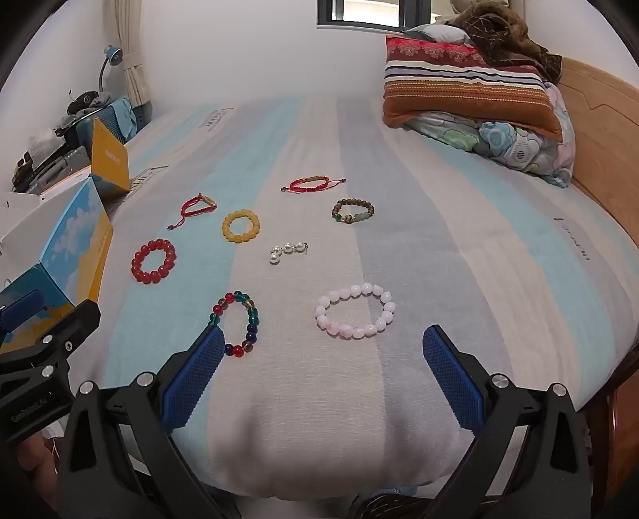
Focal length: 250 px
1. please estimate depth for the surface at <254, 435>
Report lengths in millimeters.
About 152 mm.
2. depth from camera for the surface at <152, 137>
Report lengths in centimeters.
About 76.6 cm.
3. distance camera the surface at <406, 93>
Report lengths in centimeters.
About 67.1 cm.
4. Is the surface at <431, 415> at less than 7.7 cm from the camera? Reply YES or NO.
NO.
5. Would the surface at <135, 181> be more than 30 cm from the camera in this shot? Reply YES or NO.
YES.
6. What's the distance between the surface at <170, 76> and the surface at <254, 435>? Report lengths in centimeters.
About 154.1 cm.
